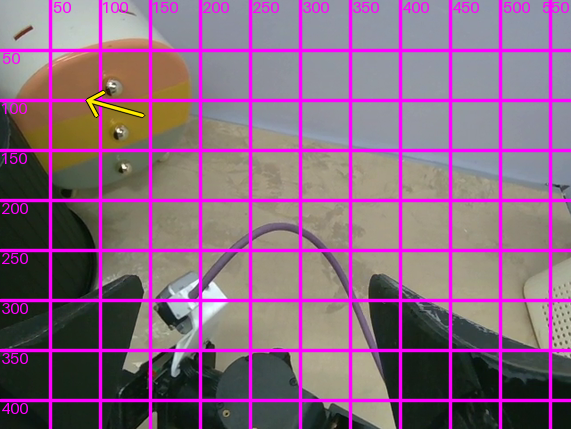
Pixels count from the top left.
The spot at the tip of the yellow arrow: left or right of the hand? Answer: left
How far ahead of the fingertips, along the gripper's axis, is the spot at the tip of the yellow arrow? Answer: Roughly 30.5 centimetres ahead of the tips.
